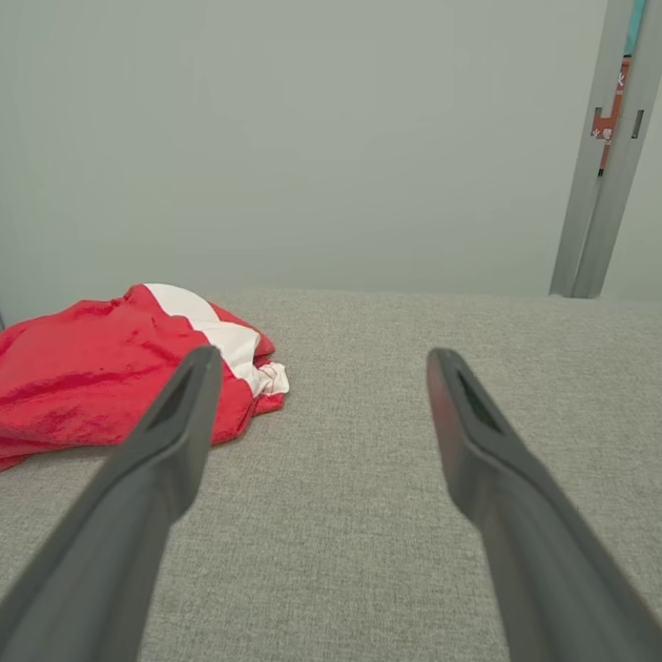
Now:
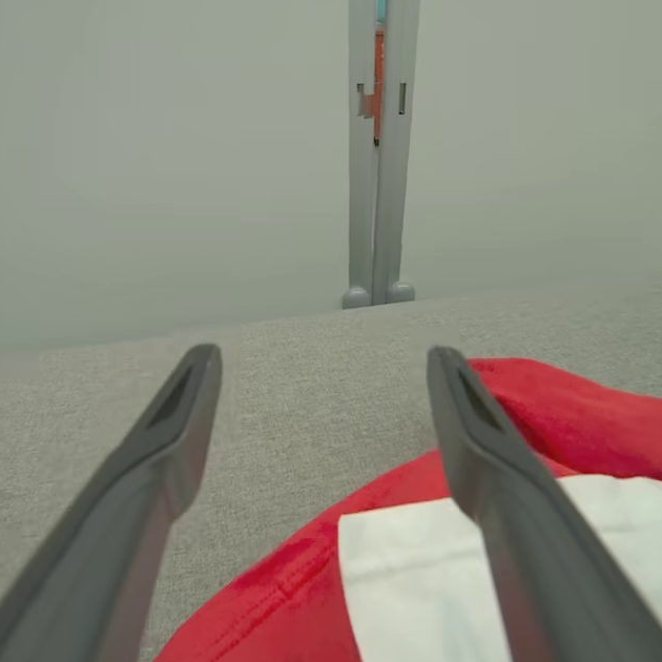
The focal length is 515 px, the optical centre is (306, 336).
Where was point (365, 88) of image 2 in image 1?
[602, 112]
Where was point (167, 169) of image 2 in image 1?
[410, 167]
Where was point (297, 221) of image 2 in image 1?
[513, 225]
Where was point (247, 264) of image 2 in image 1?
[459, 257]
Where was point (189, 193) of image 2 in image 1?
[423, 189]
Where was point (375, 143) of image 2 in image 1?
[603, 161]
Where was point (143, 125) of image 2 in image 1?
[399, 129]
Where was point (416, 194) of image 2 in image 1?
[634, 215]
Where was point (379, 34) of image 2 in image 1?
[626, 66]
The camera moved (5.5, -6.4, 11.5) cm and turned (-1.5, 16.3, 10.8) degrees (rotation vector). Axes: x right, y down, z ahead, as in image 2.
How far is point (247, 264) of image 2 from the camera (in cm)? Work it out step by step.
In image 1: (459, 257)
Lens distortion: small
With the camera's turn undone = (459, 257) rotated by (1.5, -16.3, -10.8) degrees = (291, 233)
Disparity in x = 291 - 247 = 44 px
Pixels from centre = 291 - 306 = -15 px
Depth = (focal length × move right - pixels from centre × move ahead) / disparity = (515 × 5.5 - (-15) × 11.5) / 44 = (2832.5 - (-172.5)) / 44 = 3005 / 44 = 68.3 cm
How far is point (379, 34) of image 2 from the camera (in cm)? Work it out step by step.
In image 1: (626, 66)
Lens distortion: too large to triangulate
Depth ≈ 57.4 cm
